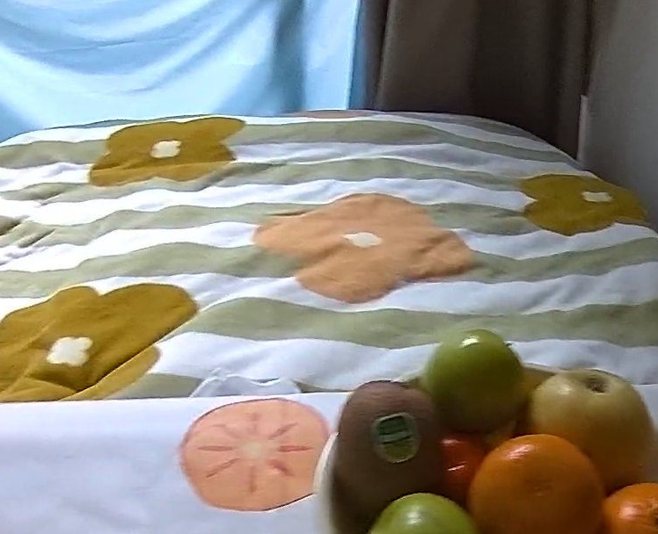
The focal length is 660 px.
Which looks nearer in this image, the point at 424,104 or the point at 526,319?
the point at 526,319

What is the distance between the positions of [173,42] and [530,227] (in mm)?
979

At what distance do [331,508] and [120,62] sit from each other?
145.6 centimetres

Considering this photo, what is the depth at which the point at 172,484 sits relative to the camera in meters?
0.320

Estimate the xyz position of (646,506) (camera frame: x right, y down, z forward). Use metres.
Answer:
(0.139, 0.097, 0.247)

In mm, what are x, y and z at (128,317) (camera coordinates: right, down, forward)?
(-235, 55, 748)

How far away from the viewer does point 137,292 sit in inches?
31.24

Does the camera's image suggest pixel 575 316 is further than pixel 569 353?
Yes

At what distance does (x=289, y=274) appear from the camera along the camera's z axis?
2.714ft

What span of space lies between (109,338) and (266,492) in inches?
18.18

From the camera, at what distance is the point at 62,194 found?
1066mm

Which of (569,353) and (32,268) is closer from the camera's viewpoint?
(569,353)

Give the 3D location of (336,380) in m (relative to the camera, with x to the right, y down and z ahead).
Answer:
(0.008, 0.117, 0.667)

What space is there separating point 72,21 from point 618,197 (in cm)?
124.6

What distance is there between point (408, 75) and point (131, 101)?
26.06 inches

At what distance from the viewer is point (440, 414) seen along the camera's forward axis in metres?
0.310

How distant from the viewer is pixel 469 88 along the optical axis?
4.869 ft

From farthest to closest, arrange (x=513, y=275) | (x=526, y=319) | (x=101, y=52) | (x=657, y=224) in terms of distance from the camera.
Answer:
(x=101, y=52)
(x=657, y=224)
(x=513, y=275)
(x=526, y=319)

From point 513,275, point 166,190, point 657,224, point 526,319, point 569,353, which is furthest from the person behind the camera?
point 657,224

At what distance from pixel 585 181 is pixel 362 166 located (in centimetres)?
39.7

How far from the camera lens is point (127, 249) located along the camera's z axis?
88.8 centimetres

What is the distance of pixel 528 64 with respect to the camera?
145.6 centimetres

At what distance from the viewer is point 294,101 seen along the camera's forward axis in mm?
1624
